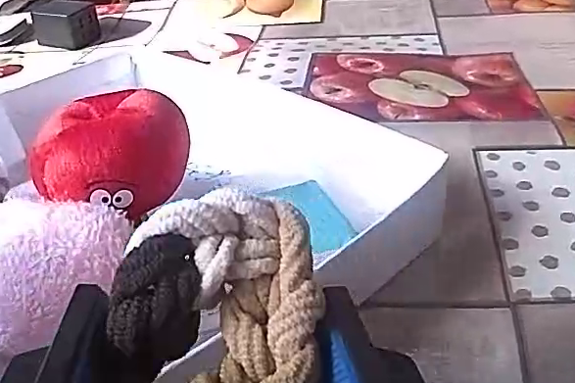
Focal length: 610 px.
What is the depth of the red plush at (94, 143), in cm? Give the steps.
True size ≈ 6.3 cm
Edge pixels: (40, 128), (186, 169)
Size in the image = √((186 − 40)² + (169 − 128)²) = 152 px
Depth = focal length × true size ÷ size in the image = 610 × 6.3 ÷ 152 = 25.3 cm
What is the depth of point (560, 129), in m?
0.32
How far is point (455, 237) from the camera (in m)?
0.26
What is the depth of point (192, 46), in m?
0.53
